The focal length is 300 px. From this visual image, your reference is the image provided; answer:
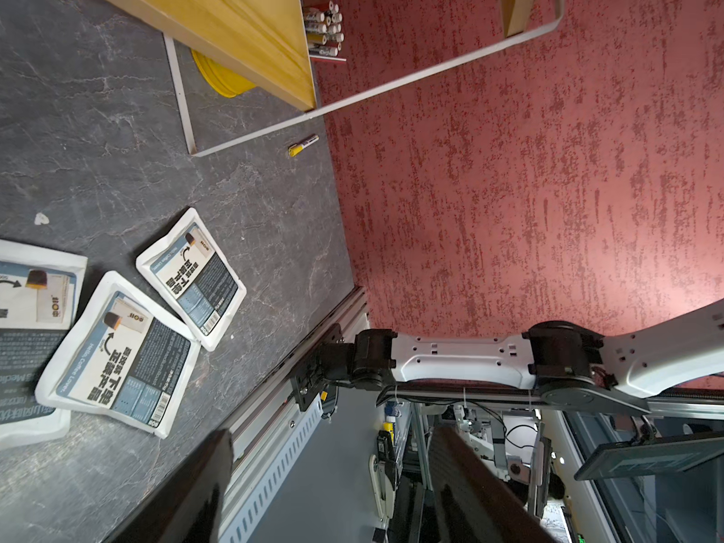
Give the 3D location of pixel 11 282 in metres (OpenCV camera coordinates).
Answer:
(-0.226, 0.007, 0.174)

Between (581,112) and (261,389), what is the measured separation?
2.466ft

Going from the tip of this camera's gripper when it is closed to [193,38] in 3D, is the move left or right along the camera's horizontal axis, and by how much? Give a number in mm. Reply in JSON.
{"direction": "left", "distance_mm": 81}

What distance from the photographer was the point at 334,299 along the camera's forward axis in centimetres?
67.1

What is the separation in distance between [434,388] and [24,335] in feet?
2.705

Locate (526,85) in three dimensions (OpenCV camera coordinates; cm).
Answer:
(32.8, -35.2, 65.2)

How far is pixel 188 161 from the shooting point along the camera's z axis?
0.332m

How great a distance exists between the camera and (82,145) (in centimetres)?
22.9

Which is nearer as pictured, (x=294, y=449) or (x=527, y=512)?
(x=527, y=512)

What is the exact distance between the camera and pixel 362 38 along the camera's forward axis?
71.2cm

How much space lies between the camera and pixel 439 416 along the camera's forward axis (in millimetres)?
1341

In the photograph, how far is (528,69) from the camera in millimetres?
645

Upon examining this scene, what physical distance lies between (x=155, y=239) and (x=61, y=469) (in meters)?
0.185

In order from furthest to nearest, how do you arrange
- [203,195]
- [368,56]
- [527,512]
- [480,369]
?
[368,56] → [480,369] → [203,195] → [527,512]

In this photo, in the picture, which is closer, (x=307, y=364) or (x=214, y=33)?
(x=214, y=33)

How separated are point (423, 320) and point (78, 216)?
739 mm

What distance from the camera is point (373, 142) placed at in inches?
29.89

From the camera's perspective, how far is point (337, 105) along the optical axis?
28.1 cm

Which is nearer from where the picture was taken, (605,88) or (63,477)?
(63,477)

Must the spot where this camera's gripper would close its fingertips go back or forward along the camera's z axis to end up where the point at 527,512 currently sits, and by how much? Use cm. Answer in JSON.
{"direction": "back", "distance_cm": 2.9}

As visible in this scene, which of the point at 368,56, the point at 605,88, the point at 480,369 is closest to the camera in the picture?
the point at 480,369

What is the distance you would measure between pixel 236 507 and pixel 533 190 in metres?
0.747

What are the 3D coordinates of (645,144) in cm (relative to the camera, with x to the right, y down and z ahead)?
(52.5, -22.2, 62.6)

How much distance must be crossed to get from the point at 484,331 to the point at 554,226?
0.272m

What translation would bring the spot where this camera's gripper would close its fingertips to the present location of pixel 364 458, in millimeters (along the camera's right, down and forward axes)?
(13, 366, 637)

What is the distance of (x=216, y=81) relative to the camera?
0.371m

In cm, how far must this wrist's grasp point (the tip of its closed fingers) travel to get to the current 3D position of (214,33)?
20.5
